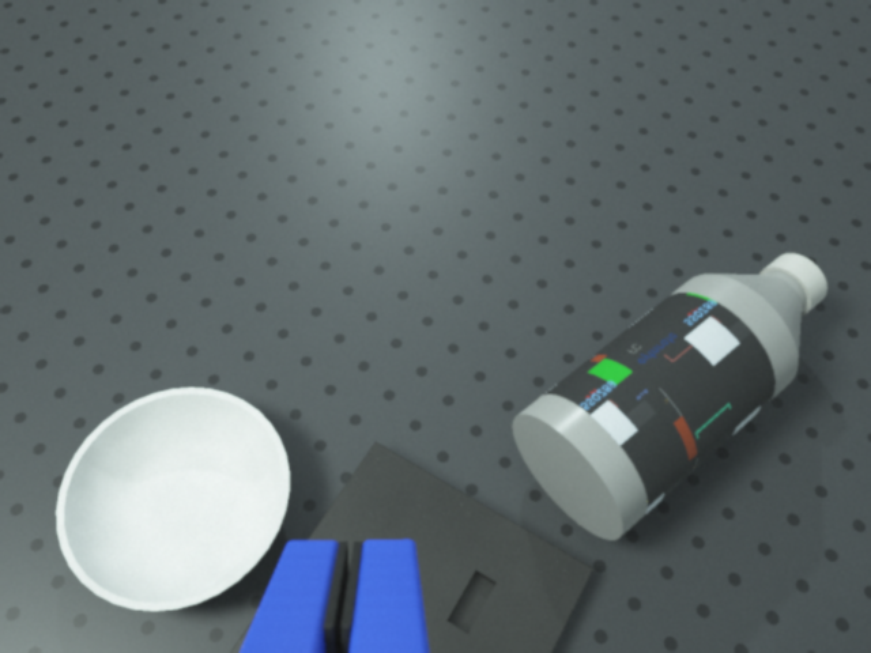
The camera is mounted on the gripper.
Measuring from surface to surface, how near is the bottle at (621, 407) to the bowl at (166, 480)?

About 104 millimeters.

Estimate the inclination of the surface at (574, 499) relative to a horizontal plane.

About 90 degrees.

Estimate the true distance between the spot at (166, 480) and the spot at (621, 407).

About 216 millimeters.

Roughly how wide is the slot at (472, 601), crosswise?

About 11 millimeters.

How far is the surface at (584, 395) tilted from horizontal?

About 29 degrees.

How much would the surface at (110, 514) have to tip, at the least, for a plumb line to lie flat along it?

About 52 degrees.

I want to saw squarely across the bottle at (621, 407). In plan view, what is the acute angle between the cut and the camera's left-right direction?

About 50 degrees.

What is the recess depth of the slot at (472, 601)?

About 6 millimeters.

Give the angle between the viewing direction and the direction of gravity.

About 30 degrees.

